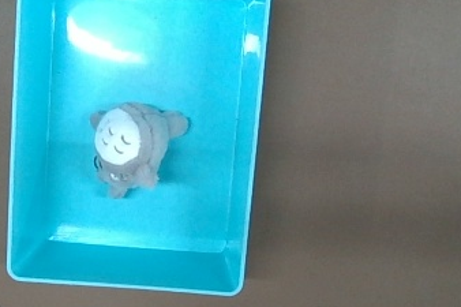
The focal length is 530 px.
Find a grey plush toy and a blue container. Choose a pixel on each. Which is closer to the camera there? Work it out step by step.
Grey plush toy: pixel (134, 133), depth: about 54.2 cm
Blue container: pixel (112, 34), depth: about 60.8 cm
Depths: 54.2 < 60.8
Answer: grey plush toy
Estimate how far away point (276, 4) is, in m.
0.607
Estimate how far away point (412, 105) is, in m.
0.624
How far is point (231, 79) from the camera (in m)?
0.616
